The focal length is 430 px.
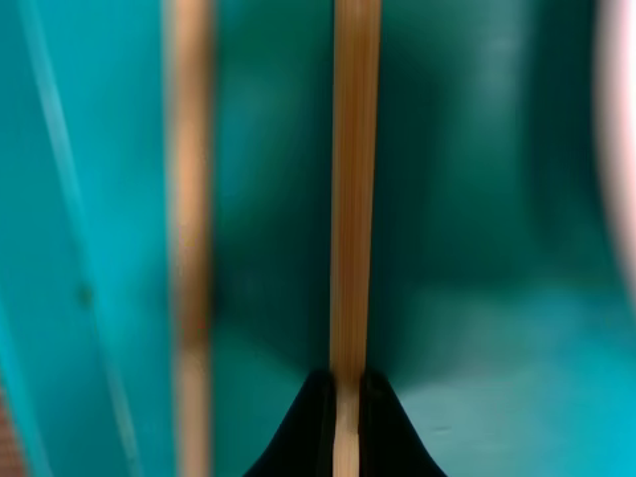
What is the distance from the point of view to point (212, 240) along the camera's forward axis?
9.2 centimetres

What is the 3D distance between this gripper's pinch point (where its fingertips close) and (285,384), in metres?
0.01

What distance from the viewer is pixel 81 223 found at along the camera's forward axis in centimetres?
9.6

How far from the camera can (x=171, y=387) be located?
107 mm

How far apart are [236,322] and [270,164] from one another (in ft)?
0.12

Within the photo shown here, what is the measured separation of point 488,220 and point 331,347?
0.04m

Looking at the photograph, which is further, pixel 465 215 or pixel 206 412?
pixel 206 412

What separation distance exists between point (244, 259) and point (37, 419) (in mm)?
60

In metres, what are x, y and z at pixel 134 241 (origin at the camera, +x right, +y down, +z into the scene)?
(-0.039, 0.001, 0.095)

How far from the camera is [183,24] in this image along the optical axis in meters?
0.08

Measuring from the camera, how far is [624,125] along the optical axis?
0.228ft

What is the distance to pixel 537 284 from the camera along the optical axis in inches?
3.20

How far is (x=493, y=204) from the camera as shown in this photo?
0.257 feet

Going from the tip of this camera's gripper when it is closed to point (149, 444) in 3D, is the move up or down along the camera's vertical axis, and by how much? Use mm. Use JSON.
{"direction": "down", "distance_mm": 20}

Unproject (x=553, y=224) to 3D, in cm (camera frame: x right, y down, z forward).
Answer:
(4.4, -0.3, 7.7)

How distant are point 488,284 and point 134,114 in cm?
7.7

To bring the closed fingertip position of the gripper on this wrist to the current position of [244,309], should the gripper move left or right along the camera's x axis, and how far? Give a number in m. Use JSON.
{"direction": "left", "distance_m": 0.022}

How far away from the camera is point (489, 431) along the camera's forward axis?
9.4cm

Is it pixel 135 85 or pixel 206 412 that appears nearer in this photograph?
pixel 135 85

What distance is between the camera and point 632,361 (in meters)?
0.08

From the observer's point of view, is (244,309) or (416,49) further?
(244,309)

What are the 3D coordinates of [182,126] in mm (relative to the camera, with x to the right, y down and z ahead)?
(-26, -22, 85)

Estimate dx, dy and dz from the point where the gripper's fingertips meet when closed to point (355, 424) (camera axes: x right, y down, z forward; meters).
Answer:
(0.003, 0.008, 0.001)

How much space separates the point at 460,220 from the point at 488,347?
0.03 meters
